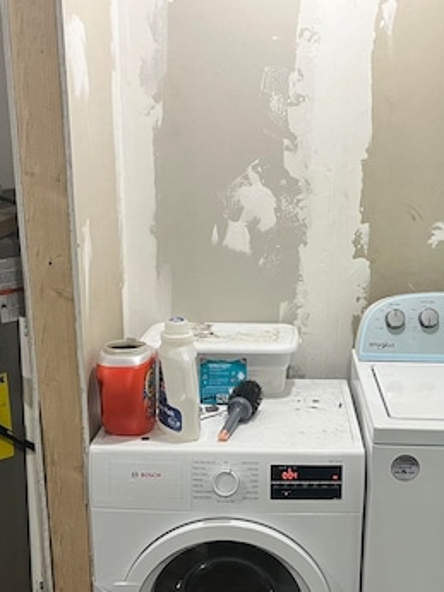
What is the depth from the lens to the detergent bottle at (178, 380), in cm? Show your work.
Opposite edges: (178, 318), (178, 441)
Real size across the line of sight ~ 26.2 cm
Size in pixels = 441 - 318 = 123 px
Focal length ~ 800 px
Depth = focal length * real size / size in pixels = 800 * 26.2 / 123 = 170.4 cm
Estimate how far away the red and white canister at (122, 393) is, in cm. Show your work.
Opposite edges: (126, 339), (126, 437)
Real size across the line of sight ~ 21.2 cm
Size in pixels = 437 - 339 = 98 px
Depth = focal length * real size / size in pixels = 800 * 21.2 / 98 = 173.1 cm
